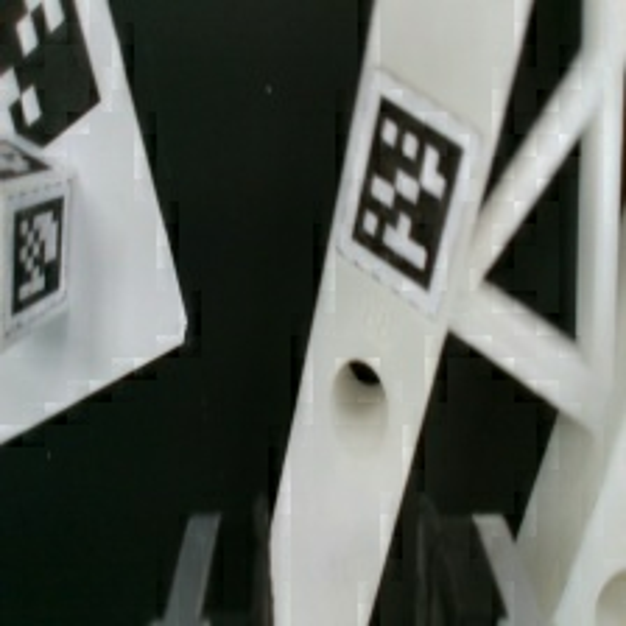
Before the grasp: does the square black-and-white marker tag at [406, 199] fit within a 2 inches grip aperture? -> yes
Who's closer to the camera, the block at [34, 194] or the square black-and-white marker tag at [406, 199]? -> the square black-and-white marker tag
